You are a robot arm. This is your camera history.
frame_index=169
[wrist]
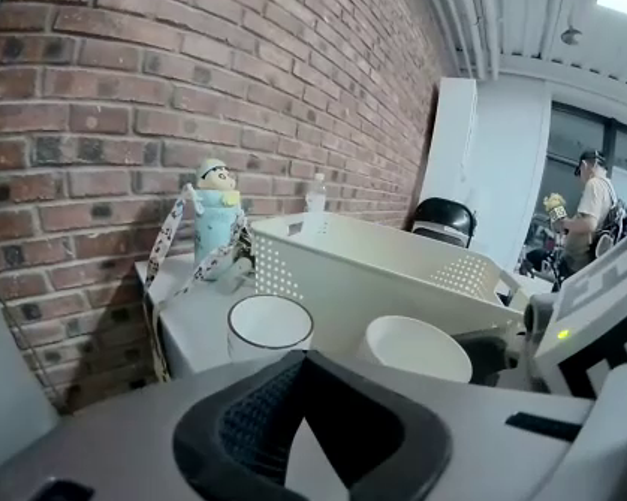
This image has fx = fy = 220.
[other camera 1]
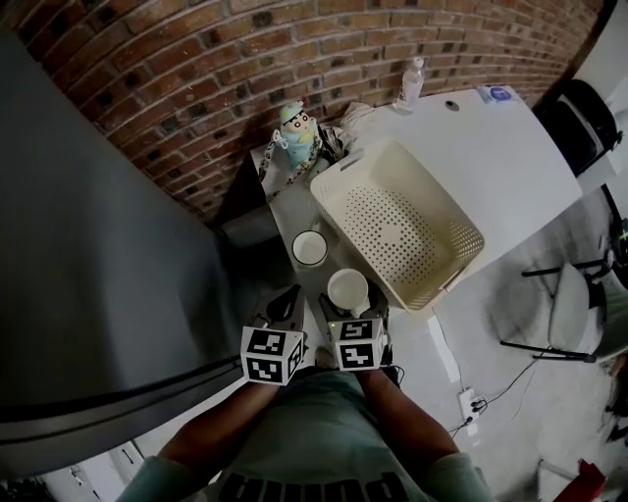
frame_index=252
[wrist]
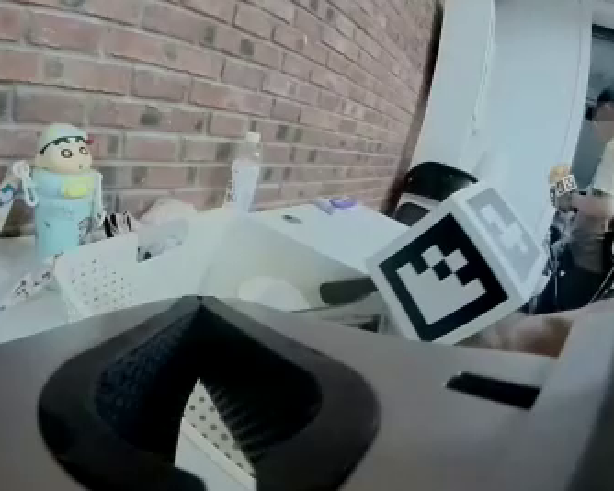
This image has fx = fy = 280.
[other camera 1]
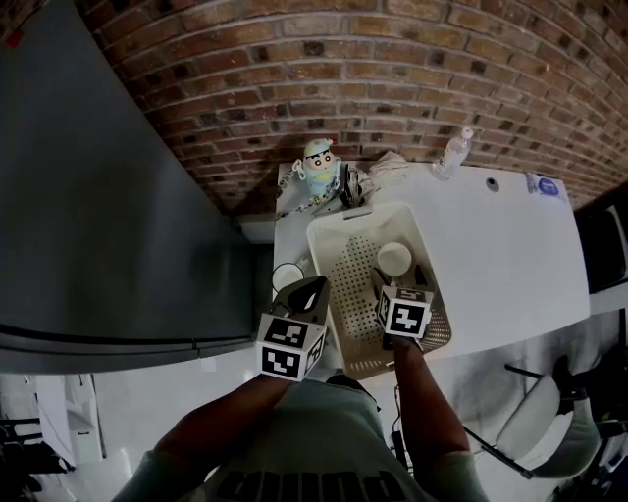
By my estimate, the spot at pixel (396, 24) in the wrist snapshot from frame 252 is 95.4 centimeters from the camera.
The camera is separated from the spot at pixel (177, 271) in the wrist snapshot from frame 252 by 31.5 centimeters.
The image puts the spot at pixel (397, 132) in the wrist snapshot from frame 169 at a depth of 114.0 centimeters.
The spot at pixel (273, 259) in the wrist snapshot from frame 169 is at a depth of 27.5 centimeters.
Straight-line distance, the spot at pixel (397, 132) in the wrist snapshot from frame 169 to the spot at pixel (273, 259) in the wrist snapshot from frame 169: 121.2 centimeters.
